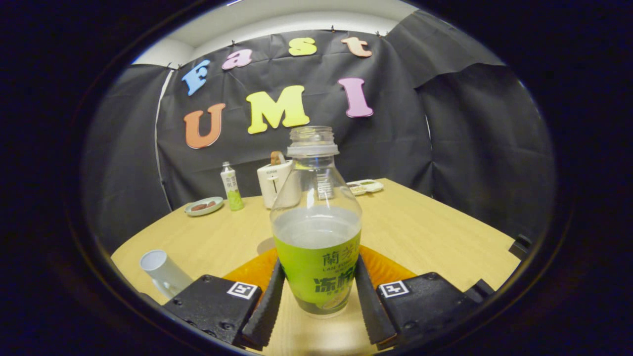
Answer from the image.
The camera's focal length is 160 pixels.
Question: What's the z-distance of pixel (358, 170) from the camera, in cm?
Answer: 83.5 cm

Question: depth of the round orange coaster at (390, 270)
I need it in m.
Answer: 0.089 m

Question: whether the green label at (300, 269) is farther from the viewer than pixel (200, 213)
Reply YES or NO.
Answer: NO

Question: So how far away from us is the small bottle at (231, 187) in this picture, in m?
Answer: 0.556 m

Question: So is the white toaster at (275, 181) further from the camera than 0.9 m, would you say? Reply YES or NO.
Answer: NO

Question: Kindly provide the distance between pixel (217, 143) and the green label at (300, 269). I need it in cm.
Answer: 93.5 cm

